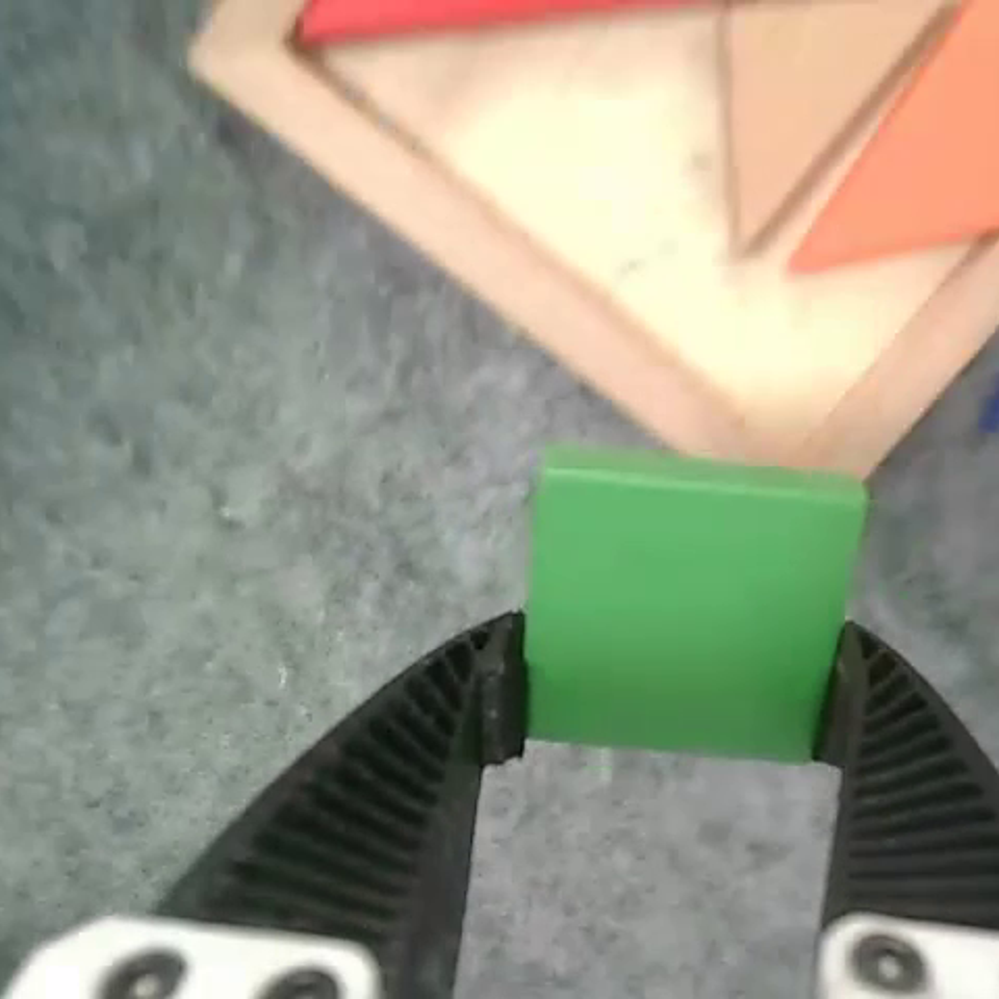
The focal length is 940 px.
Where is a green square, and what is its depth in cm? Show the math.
Pixel: (692, 604)
Edge pixels: (660, 749), (686, 461)
Size in the image = sqrt((686 - 660)^2 + (749 - 461)^2) = 289 px
Real size: about 3.9 cm
Distance from the camera = focal length * real size / size in the image = 940 * 3.9 / 289 = 12.7 cm
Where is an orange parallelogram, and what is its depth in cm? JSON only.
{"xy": [987, 115], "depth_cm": 14.6}
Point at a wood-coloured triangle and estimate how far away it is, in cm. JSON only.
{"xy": [812, 107], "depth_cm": 14.6}
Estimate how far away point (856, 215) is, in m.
0.150
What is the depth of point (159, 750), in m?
0.176
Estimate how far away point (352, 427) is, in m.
0.162
